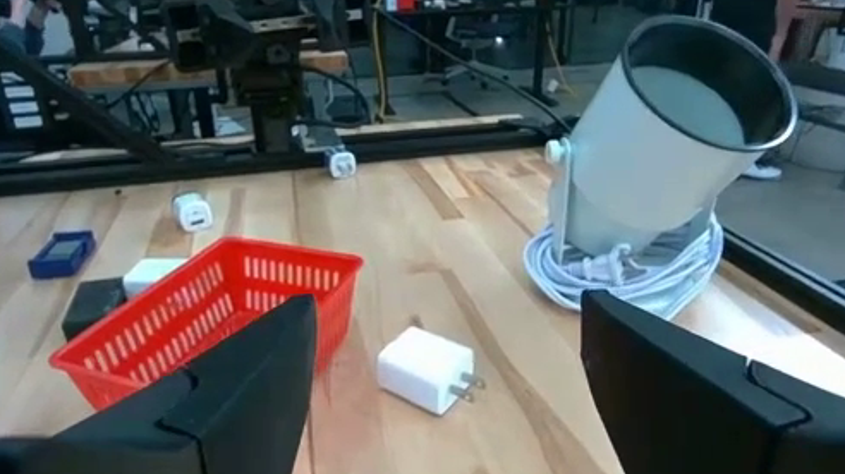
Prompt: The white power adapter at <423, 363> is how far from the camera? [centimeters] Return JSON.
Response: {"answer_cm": 32}

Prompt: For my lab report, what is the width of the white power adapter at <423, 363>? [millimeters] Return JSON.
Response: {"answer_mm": 40}

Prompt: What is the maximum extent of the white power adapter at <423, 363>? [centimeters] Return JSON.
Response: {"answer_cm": 6}

